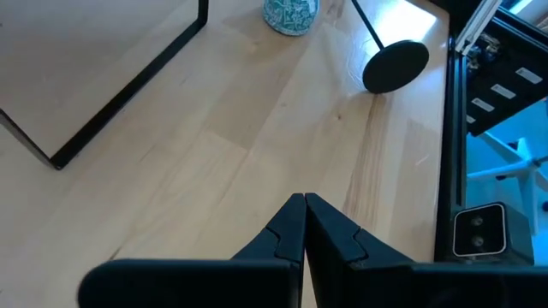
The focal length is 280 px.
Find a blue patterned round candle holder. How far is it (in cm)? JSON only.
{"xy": [288, 14], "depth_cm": 30.3}
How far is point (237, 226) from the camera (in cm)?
20.6
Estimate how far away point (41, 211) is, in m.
0.174
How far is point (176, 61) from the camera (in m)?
0.261
